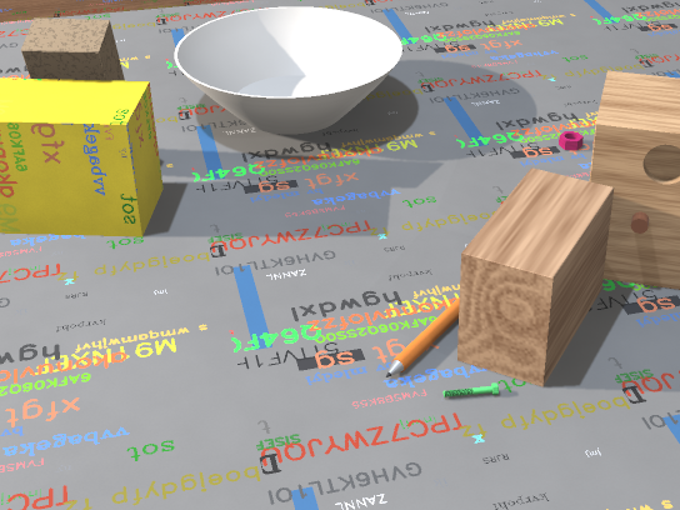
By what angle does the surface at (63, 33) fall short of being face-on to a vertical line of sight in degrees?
16
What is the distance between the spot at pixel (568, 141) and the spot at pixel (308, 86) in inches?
7
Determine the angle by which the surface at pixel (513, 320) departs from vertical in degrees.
0
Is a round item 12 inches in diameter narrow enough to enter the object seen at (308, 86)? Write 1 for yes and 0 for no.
0
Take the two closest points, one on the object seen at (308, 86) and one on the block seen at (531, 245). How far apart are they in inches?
6
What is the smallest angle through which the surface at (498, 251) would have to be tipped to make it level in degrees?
0
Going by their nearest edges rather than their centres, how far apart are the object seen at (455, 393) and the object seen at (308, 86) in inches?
9
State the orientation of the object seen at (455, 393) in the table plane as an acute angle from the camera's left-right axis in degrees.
6
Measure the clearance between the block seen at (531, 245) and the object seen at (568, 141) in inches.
5
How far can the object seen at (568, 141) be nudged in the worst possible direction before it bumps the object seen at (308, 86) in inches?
4
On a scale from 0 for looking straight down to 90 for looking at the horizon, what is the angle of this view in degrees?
56
